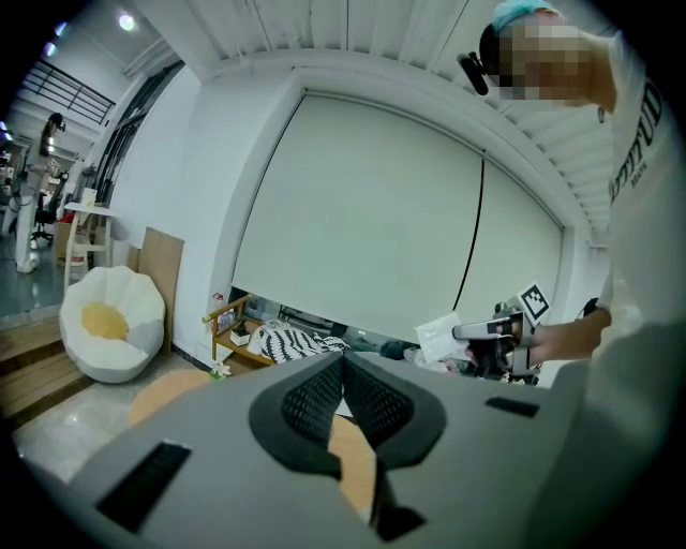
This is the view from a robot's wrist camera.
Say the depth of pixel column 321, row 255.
44.0 in.
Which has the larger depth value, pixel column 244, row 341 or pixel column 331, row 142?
Pixel column 331, row 142.
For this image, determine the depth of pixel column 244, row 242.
43.4 in.
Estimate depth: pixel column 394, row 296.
45.2 in.
